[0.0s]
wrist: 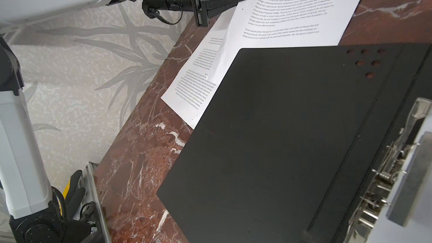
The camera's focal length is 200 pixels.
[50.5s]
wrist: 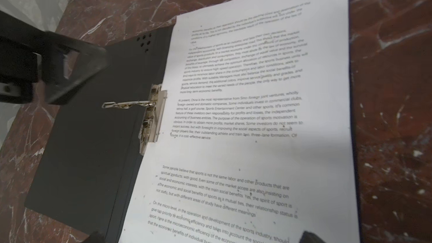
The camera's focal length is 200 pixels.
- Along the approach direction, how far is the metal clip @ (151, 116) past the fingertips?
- roughly 7.5 inches
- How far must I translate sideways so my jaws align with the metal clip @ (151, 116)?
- left: 2.5 inches
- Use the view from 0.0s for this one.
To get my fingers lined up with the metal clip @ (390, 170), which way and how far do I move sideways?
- right: 6.5 inches
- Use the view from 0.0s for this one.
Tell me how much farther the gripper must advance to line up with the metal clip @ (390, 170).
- roughly 2.8 inches
